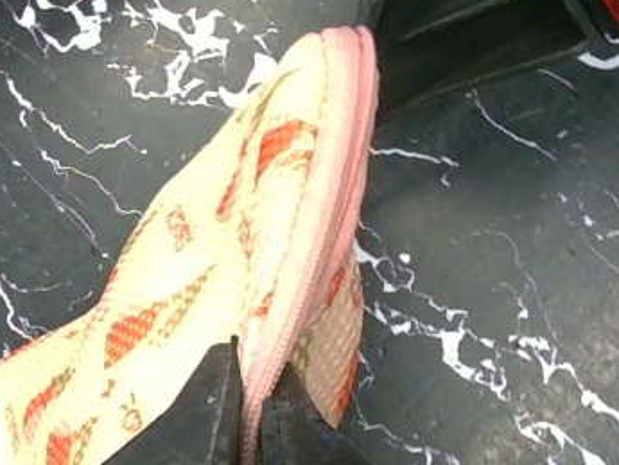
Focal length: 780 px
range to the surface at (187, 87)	335 millimetres
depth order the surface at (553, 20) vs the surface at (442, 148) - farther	the surface at (442, 148)
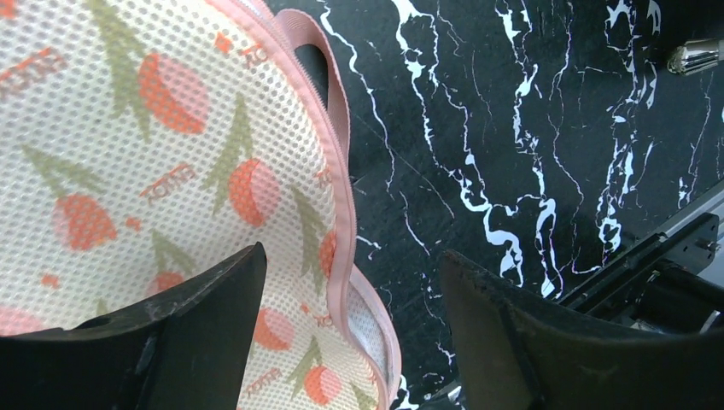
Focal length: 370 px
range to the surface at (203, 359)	89 millimetres
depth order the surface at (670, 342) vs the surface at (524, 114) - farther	the surface at (524, 114)
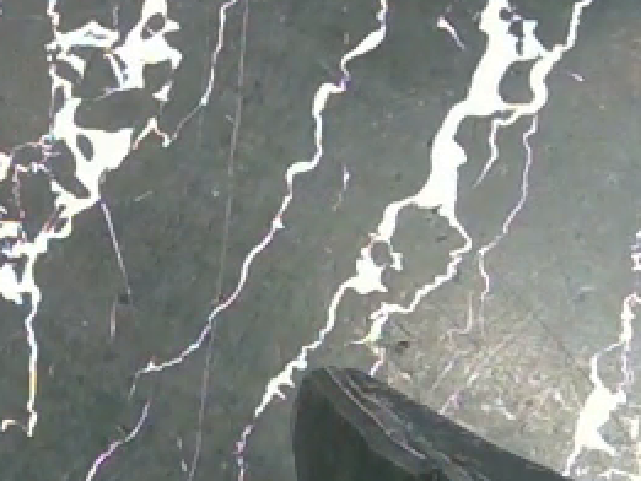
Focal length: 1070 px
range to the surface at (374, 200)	306 millimetres
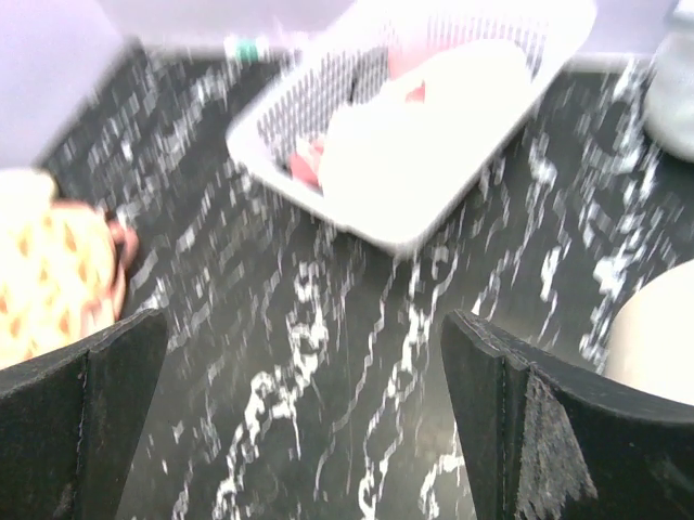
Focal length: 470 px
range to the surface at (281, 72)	742 millimetres
